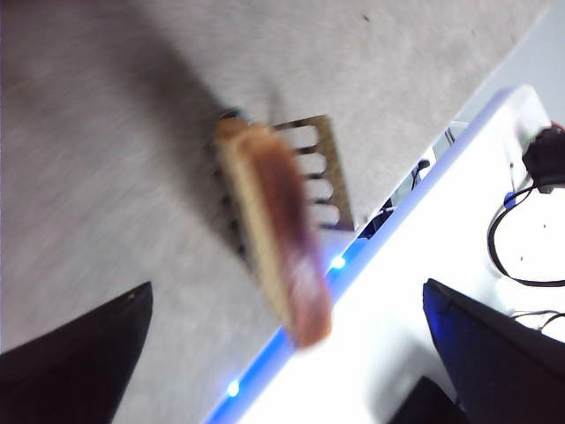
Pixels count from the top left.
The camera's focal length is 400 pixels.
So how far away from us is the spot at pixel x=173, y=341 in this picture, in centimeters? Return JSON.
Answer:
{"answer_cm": 27.6}
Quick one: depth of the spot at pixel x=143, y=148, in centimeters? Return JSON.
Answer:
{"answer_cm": 25.4}
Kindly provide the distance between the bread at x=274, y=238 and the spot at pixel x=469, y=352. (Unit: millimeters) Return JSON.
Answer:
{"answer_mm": 107}
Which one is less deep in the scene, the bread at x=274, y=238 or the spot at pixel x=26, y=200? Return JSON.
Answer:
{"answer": "bread at x=274, y=238"}
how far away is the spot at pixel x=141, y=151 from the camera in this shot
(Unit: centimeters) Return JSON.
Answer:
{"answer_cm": 25.4}
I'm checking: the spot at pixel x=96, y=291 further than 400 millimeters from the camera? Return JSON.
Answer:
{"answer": false}
